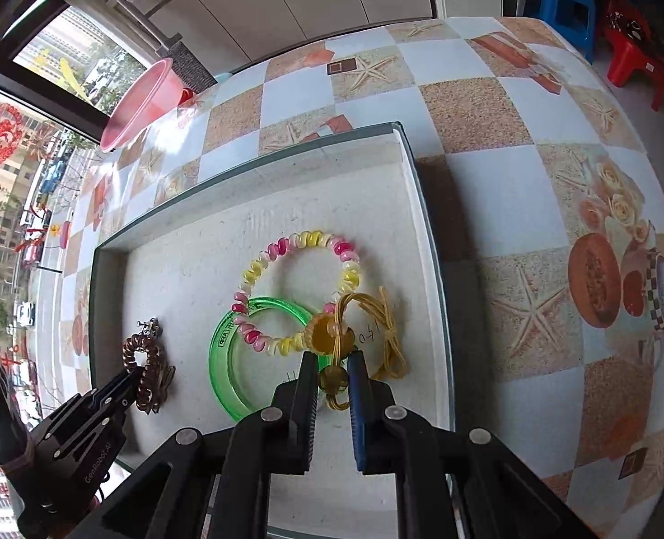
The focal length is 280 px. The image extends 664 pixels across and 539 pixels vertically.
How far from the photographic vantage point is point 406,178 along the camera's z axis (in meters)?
0.15

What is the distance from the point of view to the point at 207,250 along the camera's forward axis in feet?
0.61

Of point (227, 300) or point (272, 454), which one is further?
point (227, 300)

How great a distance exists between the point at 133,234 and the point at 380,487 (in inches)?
10.46

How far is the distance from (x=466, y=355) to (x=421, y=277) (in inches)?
1.83

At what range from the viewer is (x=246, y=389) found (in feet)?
0.50

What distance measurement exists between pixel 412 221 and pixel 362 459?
11.8cm

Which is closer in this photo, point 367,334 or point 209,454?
point 209,454

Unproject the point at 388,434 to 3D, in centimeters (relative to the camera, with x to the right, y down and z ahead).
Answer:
(1.6, 4.7, 6.8)

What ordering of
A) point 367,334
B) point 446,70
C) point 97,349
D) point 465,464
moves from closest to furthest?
point 465,464 → point 367,334 → point 446,70 → point 97,349

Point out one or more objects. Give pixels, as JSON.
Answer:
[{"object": "pink-and-yellow bead bracelet", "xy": [291, 245]}, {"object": "spiral tie", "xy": [142, 357]}, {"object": "green bangle", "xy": [226, 359]}]

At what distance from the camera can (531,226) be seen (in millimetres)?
122

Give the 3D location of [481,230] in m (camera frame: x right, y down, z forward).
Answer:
(0.080, -0.022, 0.133)

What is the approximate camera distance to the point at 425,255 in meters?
0.14

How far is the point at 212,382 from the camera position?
0.15 metres

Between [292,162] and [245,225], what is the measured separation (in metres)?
0.06

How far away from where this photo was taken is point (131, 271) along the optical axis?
0.22 meters

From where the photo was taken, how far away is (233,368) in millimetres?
157
